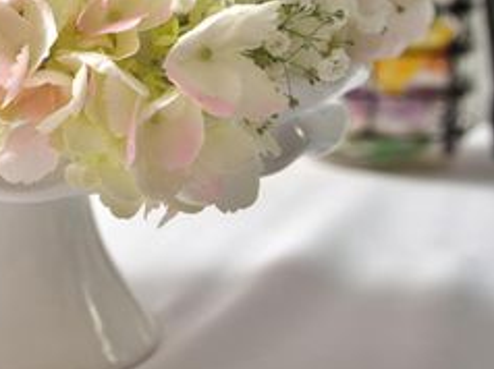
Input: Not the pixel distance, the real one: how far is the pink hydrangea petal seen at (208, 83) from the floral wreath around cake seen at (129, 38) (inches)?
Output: Estimated: 1.2 inches.
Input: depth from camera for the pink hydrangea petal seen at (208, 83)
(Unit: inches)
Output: 20.9 inches.
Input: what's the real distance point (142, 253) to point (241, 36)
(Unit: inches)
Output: Just about 12.5 inches.
